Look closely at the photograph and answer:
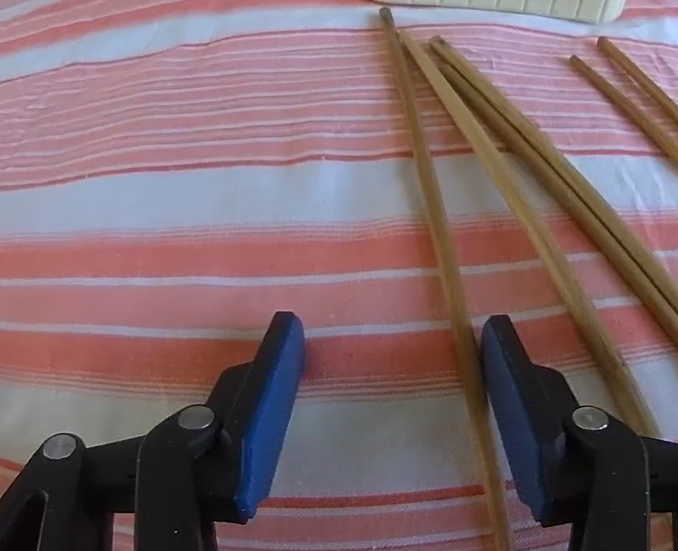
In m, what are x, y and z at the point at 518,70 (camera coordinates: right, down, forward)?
(0.076, -0.087, 0.180)

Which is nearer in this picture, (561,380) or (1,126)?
(561,380)

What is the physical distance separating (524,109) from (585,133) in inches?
1.04

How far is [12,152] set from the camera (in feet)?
0.576

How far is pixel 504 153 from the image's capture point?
0.517 ft

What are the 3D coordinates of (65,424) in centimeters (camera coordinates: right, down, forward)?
(-8.0, 4.6, 11.8)

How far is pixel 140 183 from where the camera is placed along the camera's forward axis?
6.32 inches

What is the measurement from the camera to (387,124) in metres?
0.168

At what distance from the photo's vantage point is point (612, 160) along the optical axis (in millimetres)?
154

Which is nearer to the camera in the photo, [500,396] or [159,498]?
[159,498]

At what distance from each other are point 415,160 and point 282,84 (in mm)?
67

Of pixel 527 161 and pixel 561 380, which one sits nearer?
pixel 561 380

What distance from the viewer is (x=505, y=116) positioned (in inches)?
6.26

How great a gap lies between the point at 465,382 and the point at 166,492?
0.268 feet

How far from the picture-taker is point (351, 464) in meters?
0.113

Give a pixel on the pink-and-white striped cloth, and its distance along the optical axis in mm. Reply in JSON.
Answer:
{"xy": [84, 198], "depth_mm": 159}

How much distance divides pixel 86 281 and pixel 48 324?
2.0 cm

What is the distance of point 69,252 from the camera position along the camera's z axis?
0.485 feet
